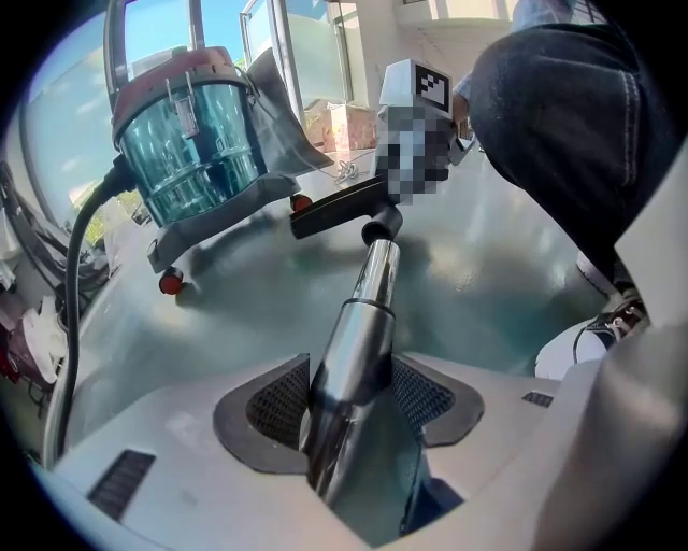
Point to the wand, then give the depth in centimetres. Answer "can't see it" if you can't see it. (x=355, y=344), 9 cm
Camera-to-point at (x=475, y=286) range? Answer in centimetres. A rough figure will do. ~18 cm
Give me the range from the camera to the point at (x=436, y=250). Answer in centimetres. A rough figure will do. ~24 cm
Point to a black nozzle, then give the depth in centimetres. Answer "can't see it" if you can't see it. (x=335, y=211), 22 cm
